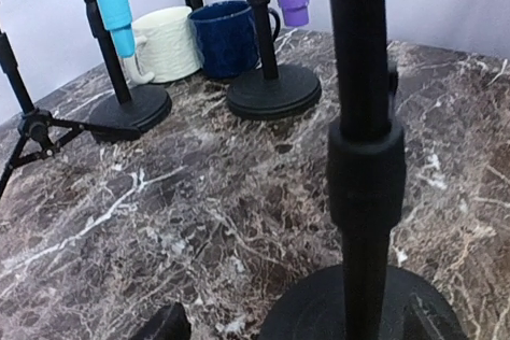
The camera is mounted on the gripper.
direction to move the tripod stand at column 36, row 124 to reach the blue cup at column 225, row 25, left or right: right
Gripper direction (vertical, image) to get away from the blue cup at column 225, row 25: down.
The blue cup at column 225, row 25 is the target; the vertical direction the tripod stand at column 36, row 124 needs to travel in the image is up.
